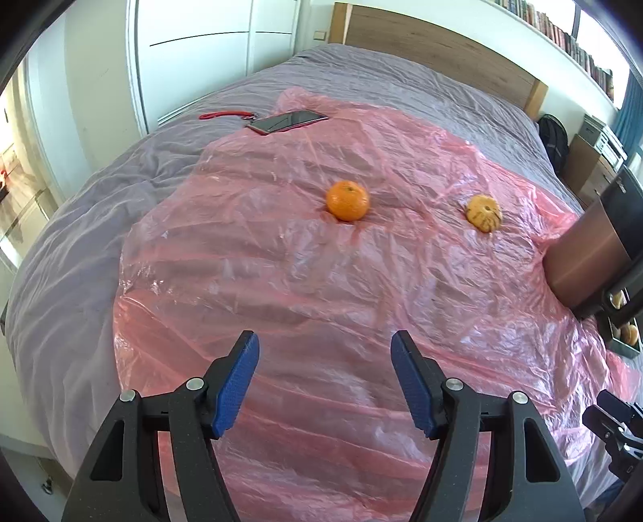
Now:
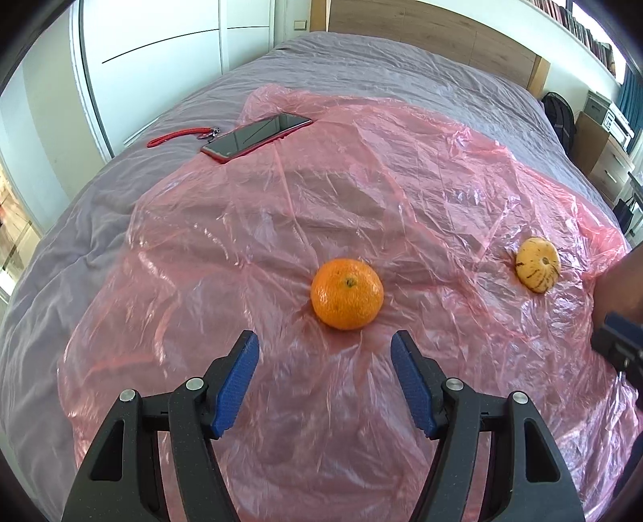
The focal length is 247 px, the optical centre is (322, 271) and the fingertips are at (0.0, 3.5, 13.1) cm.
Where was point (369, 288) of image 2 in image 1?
[362, 195]
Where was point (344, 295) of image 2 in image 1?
[346, 193]
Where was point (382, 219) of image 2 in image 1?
[371, 172]
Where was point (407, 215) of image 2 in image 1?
[387, 171]
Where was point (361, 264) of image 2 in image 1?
[356, 184]
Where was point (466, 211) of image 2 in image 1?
[429, 176]
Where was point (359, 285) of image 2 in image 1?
[356, 191]
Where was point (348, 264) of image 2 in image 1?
[349, 182]
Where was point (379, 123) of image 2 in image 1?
[376, 122]
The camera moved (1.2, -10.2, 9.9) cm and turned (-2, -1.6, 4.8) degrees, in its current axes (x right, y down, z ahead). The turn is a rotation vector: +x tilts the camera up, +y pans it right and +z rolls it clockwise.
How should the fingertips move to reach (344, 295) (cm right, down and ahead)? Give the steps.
Match in image 1: (346, 193)
Lens distortion: small
Corrected for the turn = (346, 193) rotated by (2, 1.6, -4.8) degrees = (346, 181)
Shift in y = 181 - 295 = -114 px
Pixels from centre = 181 - 271 = -90 px
Depth = (focal length * move down - pixels from centre * move ahead) / shift = (247 * (-10.2) - (-90) * 9.9) / (-114) = (-2519.4 - (-891)) / (-114) = -1628.4 / (-114) = 14.3 cm
Right of the camera = (x - centre x) * depth / focal length = (344 - 322) * 14.3 / 247 = 1.3 cm
Down from the camera = (y - centre y) * depth / focal length = (295 - 271) * 14.3 / 247 = 1.4 cm
Offset = (right, down, depth) - fingertips = (1.3, 1.4, 14.3) - (0.0, 3.5, 13.1) = (1.3, -2.1, 1.2) cm
Would closing now pinch that exact spot? no
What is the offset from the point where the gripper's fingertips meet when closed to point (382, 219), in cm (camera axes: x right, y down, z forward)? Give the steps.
Match in image 1: (371, 172)
Lens distortion: too large to triangulate
Estimated depth: about 18.8 cm
Right of the camera: about 4.7 cm
Down from the camera: about -4.1 cm
Offset = (right, down, depth) - fingertips = (4.7, -4.1, 18.8) - (0.0, 3.5, 13.1) = (4.7, -7.6, 5.7) cm
Would closing now pinch that exact spot? no
